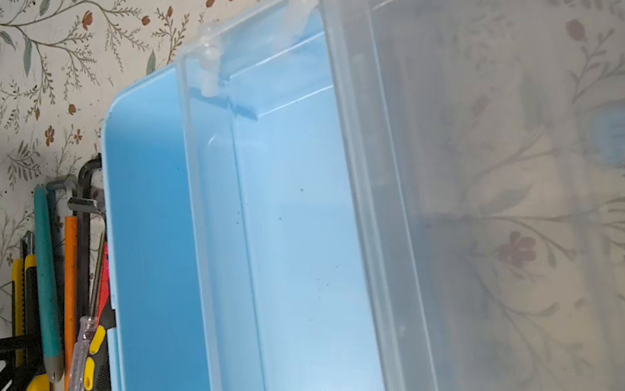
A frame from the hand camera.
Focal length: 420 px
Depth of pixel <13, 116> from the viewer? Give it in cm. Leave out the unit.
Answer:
45.5
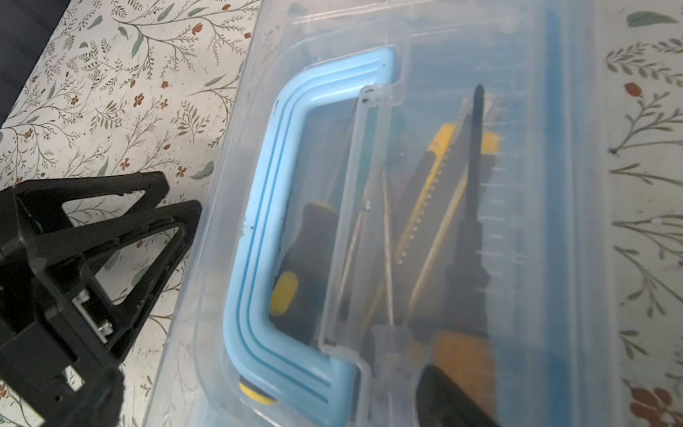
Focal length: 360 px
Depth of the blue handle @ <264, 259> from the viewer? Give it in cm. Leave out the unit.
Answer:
14.0
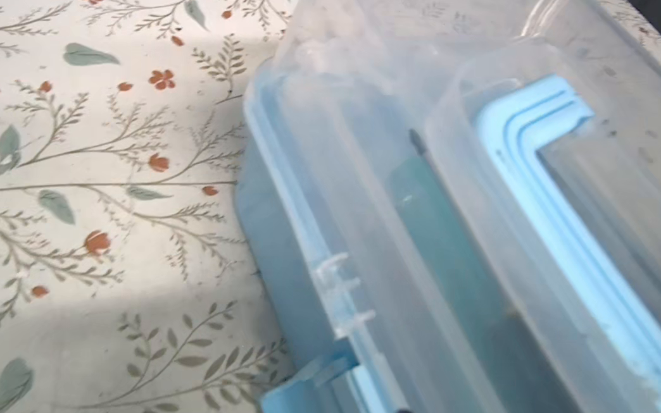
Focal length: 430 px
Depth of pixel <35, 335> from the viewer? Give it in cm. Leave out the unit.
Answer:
16.1
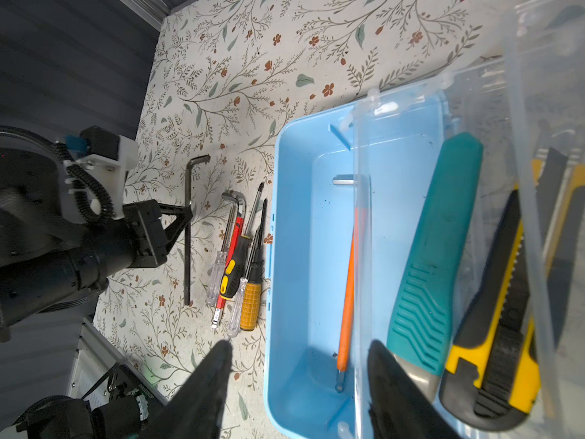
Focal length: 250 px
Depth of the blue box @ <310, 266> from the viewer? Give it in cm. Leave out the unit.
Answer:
29.5
